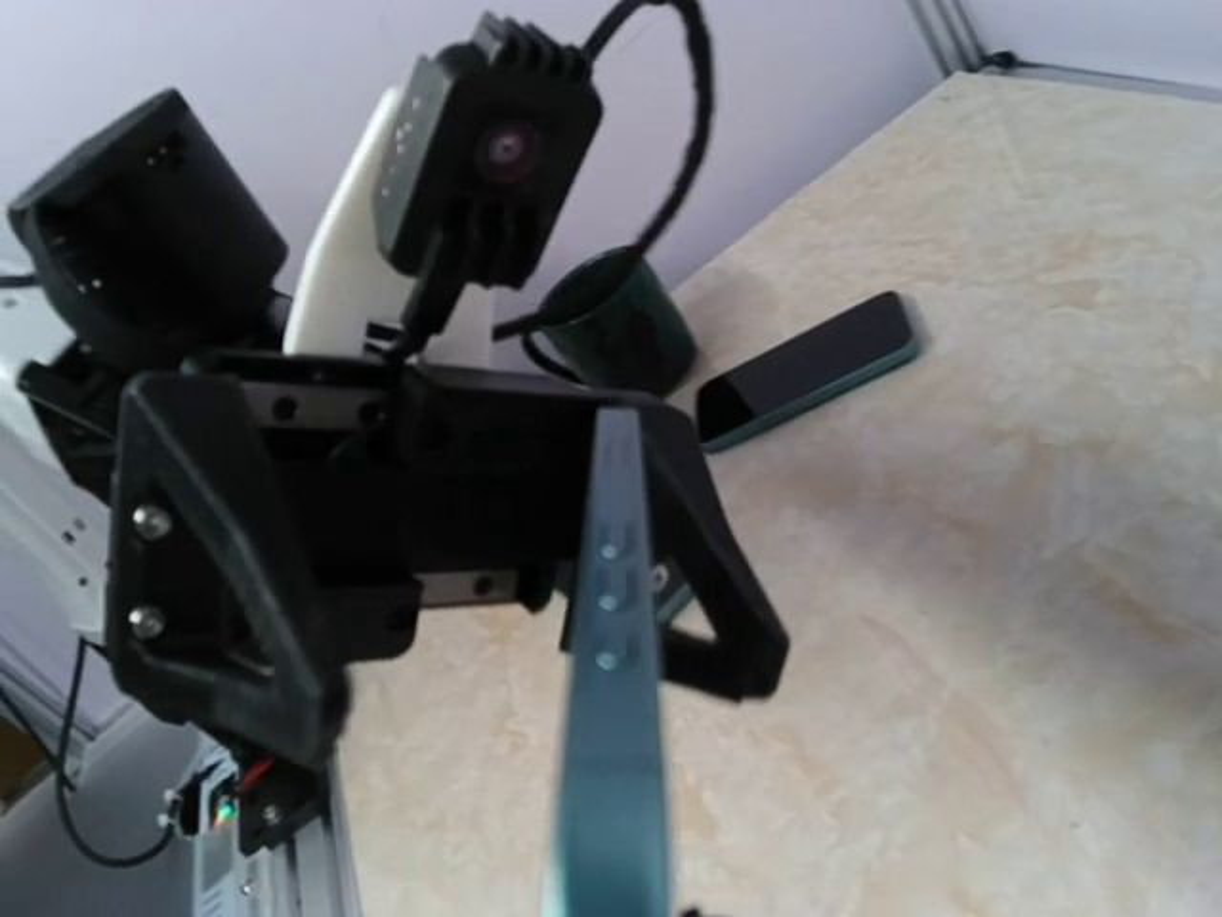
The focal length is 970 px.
**Please work out how wide the dark green cup is. A rough figure will do.**
About 0.11 m

**Give an estimate of the distance between the dark green cup at <617, 329> and the phone at <871, 339>. A rough figure will do.**
About 0.17 m

**How far is the dark green cup from me, looking through this camera? A rough figure will do.**
About 0.64 m

**In this picture, how far from the camera is the phone at <871, 339>? A rough figure will do.**
About 0.56 m

